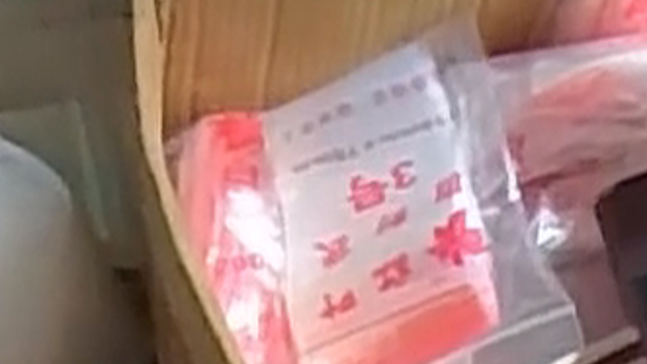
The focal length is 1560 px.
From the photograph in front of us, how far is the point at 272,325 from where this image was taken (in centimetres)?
57.5

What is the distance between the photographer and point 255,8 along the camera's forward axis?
66.9 centimetres

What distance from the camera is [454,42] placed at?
2.083 feet

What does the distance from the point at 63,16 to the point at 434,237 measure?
0.662ft

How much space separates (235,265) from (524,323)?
0.118 m

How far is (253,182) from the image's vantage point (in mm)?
634

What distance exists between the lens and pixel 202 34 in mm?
673

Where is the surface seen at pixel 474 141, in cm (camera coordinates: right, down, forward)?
(5.7, -1.5, 59.0)

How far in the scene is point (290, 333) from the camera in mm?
569

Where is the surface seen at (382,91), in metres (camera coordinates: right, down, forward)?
(0.023, -0.035, 0.609)

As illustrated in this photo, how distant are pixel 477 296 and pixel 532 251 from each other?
0.043 m

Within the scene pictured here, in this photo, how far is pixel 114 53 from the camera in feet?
2.180

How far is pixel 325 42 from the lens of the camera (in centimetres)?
69.7

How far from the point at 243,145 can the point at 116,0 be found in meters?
0.080

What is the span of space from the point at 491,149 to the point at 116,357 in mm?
184

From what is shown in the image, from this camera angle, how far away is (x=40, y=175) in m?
0.559

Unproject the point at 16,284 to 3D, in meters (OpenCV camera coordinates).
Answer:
(-0.114, 0.038, 0.600)
